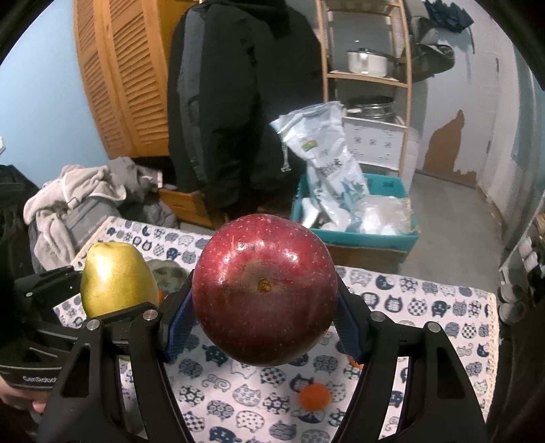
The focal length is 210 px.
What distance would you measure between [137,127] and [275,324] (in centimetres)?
104.5

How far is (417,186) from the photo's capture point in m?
1.153

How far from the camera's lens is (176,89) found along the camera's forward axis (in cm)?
54.0

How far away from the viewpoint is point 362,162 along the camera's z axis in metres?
0.663

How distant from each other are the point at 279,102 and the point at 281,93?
0.029 metres

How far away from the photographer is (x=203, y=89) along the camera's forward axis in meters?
0.490

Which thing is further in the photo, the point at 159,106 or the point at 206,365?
the point at 159,106

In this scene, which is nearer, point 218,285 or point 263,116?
point 218,285

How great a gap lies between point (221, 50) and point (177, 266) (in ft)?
1.914

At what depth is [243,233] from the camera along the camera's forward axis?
0.284 feet

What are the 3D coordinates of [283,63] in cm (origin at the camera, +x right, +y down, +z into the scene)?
(5.9, -46.1, 48.9)

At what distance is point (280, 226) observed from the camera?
3.52 inches

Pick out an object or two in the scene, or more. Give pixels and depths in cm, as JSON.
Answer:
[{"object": "pear", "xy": [116, 279], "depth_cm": 10.6}, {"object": "dark red apple", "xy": [265, 290], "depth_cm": 7.4}]

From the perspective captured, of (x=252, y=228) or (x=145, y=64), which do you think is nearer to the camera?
(x=252, y=228)

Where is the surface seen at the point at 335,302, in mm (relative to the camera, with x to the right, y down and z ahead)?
(31, 35, 81)

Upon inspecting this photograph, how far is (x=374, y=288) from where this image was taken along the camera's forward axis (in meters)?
0.342

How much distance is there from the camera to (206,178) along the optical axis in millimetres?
653

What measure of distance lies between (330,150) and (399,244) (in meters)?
0.327
